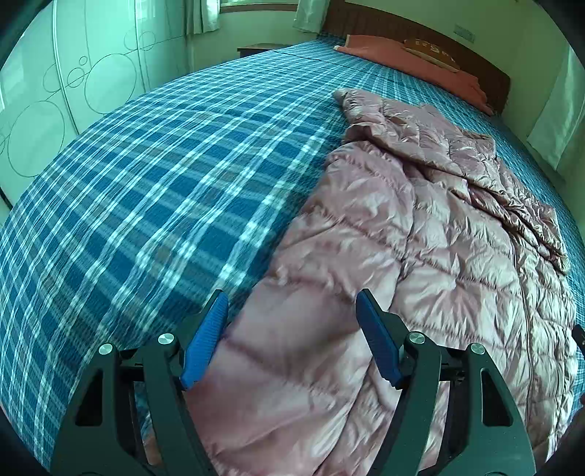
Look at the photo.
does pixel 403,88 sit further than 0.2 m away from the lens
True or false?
True
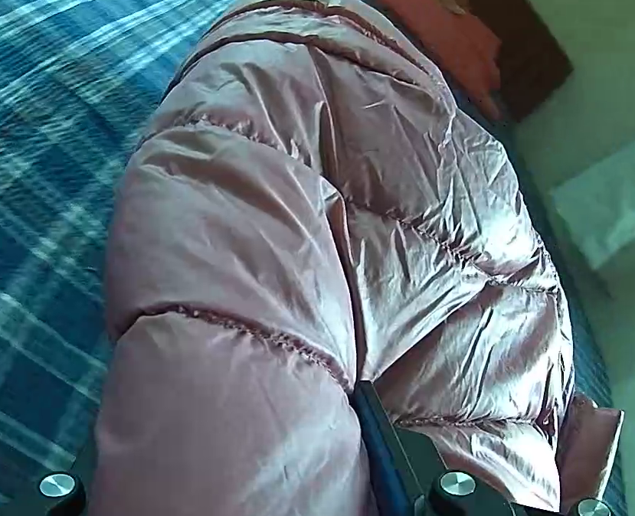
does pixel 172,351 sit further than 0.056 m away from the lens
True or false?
True
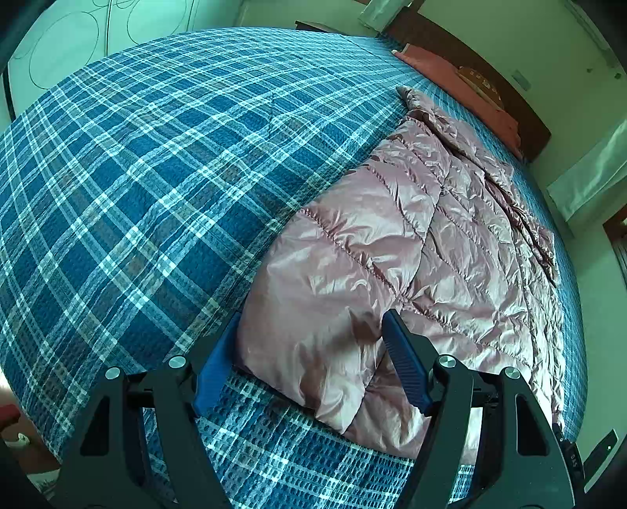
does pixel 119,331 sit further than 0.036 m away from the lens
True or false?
True
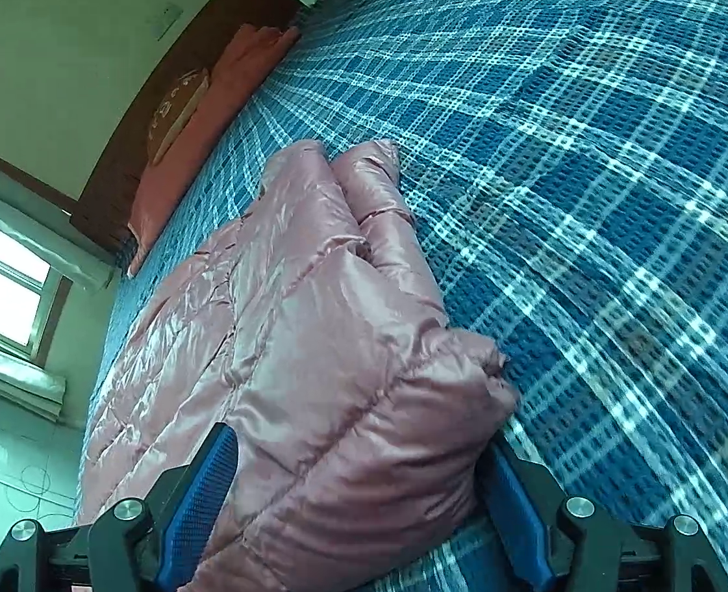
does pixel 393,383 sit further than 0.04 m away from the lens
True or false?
True
